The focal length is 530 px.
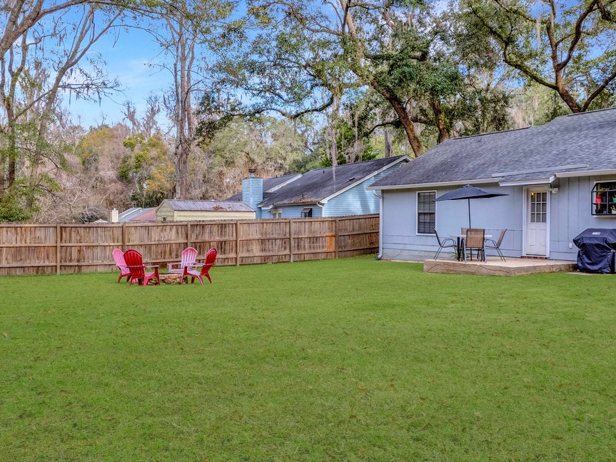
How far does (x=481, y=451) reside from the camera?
3.21m

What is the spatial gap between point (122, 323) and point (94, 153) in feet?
137

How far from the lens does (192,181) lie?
41780 mm

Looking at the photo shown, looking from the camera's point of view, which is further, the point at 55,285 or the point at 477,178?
the point at 477,178

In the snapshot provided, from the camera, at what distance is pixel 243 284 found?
1143 centimetres

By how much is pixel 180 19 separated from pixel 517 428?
14717 millimetres

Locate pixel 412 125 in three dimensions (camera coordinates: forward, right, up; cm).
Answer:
(2425, 461, 474)

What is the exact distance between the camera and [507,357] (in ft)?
17.4

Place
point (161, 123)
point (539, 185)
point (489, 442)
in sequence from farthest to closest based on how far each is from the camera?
point (161, 123), point (539, 185), point (489, 442)

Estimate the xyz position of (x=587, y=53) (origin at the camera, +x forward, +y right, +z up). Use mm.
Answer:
(23600, 11740, 7530)

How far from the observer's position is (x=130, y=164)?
43.5 meters

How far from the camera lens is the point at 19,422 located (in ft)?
11.3

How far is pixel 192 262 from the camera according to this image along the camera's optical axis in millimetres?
11982

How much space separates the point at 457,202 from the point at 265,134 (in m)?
32.7

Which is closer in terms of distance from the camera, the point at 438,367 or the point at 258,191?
the point at 438,367

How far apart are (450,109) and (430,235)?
33.7 ft

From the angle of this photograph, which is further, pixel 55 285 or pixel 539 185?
pixel 539 185

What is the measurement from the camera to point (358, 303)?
858 centimetres

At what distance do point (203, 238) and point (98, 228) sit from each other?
3183 millimetres

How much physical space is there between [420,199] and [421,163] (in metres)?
1.89

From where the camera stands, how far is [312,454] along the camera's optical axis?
3.12 m

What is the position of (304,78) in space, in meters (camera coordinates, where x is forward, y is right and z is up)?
(23.65, -0.20, 6.79)

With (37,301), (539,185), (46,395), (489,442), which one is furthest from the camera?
(539,185)
